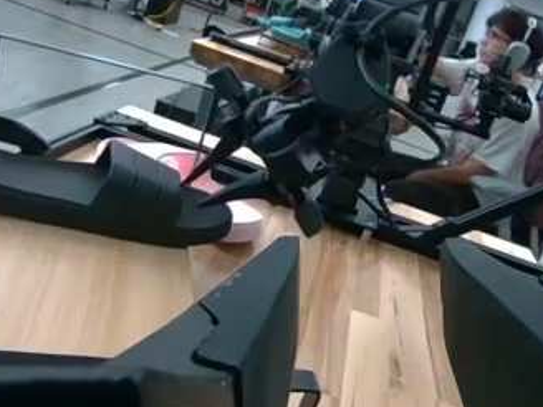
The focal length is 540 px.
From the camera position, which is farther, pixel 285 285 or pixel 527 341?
pixel 285 285

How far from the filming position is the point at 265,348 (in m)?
0.076

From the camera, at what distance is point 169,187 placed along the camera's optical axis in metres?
0.520

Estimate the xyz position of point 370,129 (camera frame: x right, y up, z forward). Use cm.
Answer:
(9.5, 7.0, 50.3)

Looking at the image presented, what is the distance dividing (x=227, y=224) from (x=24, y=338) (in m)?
0.218

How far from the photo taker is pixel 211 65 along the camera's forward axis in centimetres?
183.5

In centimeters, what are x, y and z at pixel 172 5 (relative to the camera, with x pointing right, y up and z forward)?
(-93.4, 190.3, 516.8)

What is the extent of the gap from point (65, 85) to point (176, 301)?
3518mm

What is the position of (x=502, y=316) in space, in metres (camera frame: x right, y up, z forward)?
(0.031, -0.015, 0.070)

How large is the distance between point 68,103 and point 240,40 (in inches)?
66.03

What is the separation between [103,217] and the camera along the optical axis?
50.5 centimetres

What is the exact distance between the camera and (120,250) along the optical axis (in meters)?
0.498

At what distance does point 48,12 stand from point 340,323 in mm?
5248

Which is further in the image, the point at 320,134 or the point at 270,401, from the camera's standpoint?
the point at 320,134

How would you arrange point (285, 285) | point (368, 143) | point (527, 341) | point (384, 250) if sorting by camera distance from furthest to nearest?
point (384, 250)
point (368, 143)
point (285, 285)
point (527, 341)

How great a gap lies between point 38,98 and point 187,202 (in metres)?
3.086

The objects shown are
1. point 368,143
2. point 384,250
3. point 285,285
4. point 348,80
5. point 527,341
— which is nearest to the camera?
point 527,341

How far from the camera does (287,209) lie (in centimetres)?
80.3

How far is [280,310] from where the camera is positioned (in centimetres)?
8.5

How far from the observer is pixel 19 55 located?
385.2 centimetres

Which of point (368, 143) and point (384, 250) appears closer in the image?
point (368, 143)

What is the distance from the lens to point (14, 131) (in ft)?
2.200

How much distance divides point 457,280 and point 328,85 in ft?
1.314
